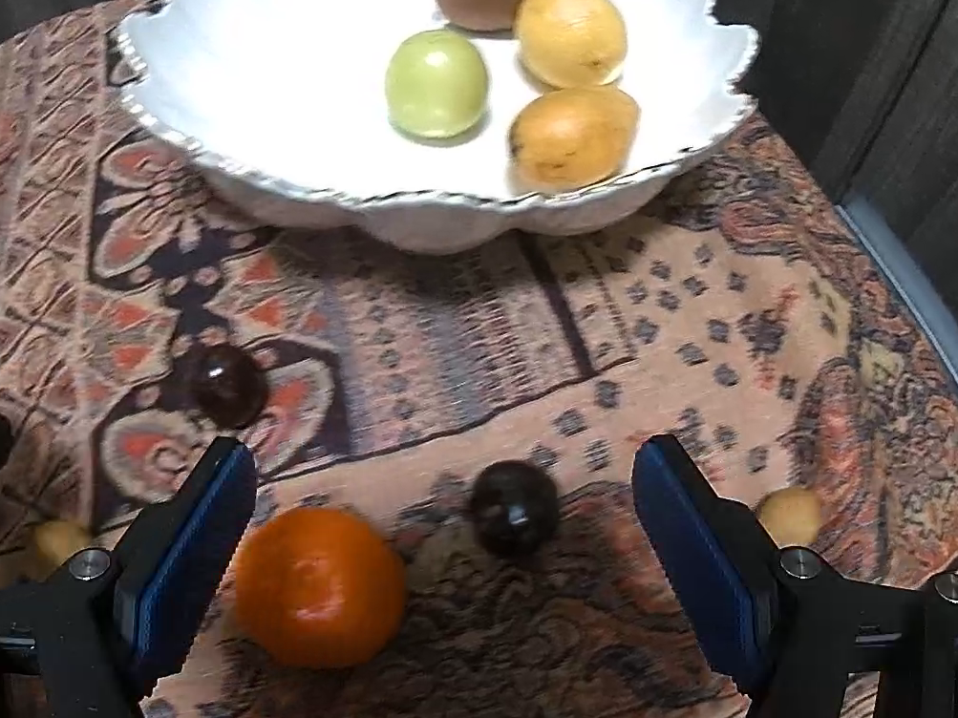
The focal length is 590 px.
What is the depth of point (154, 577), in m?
0.070
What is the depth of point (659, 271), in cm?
22.6
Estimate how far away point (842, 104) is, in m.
0.309
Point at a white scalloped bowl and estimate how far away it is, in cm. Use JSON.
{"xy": [262, 58], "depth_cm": 28.1}
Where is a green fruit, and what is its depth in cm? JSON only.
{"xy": [436, 72], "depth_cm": 23.3}
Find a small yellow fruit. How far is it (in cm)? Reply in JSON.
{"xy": [569, 32], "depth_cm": 24.6}
